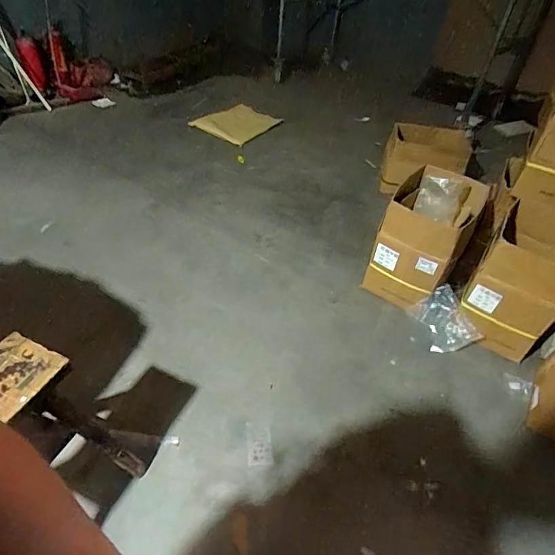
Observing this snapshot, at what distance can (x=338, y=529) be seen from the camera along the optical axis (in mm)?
1147

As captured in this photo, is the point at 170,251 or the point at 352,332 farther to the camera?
the point at 170,251

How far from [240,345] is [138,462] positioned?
0.541m

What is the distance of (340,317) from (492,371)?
609 millimetres

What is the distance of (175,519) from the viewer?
44.63 inches

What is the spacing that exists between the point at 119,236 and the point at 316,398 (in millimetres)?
1368

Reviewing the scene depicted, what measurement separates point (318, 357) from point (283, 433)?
1.129ft

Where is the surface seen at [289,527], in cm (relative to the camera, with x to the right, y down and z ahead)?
(3.3, 69.8, 113.5)

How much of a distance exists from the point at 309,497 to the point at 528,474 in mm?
753

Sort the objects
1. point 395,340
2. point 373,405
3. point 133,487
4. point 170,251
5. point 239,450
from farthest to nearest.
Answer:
1. point 170,251
2. point 395,340
3. point 373,405
4. point 239,450
5. point 133,487

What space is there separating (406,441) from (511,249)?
0.759m

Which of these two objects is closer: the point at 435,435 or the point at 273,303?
the point at 435,435

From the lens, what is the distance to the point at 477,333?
158.8cm

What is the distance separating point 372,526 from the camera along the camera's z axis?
1.169 meters

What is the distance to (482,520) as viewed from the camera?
1.234 meters

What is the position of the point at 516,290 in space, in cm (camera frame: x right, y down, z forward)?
(86.0, 4.5, 146.1)

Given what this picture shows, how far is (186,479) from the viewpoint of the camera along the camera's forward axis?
120.6cm

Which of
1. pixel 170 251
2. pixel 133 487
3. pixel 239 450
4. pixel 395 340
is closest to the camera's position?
pixel 133 487

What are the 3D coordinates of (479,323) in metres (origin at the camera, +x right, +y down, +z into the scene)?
(0.782, 0.177, 1.576)

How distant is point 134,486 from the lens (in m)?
1.163

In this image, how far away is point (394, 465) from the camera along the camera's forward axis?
1.298 metres

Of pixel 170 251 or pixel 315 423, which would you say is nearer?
pixel 315 423

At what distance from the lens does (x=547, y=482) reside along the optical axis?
4.341 feet
